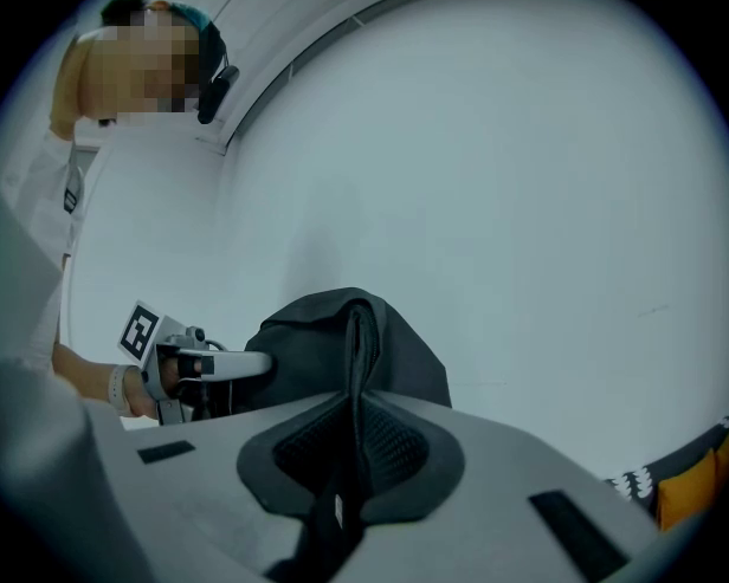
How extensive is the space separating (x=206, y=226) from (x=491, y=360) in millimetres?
1491

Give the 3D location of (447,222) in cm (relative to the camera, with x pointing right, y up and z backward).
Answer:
(16.7, 13.8, -32.8)

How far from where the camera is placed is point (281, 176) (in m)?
0.662

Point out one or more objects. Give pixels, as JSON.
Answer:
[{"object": "bag", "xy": [389, 347]}, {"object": "strap", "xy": [354, 406]}]

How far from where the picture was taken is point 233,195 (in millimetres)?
914

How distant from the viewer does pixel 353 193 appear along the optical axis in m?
0.461

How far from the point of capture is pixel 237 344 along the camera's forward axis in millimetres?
774

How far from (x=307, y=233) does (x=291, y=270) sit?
134 millimetres

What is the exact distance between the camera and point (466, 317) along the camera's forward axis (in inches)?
11.96

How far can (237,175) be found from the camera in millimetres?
938

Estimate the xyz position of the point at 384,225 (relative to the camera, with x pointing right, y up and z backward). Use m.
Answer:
(0.047, 0.157, -0.408)

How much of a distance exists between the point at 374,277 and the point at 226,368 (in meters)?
0.334

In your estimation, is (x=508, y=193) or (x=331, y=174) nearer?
(x=508, y=193)

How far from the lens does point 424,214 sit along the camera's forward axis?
1.167ft

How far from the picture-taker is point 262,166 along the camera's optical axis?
77.4cm

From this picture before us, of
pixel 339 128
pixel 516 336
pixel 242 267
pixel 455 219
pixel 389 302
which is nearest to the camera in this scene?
pixel 516 336

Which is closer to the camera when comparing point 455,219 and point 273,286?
point 455,219

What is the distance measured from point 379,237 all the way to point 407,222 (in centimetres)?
7.4
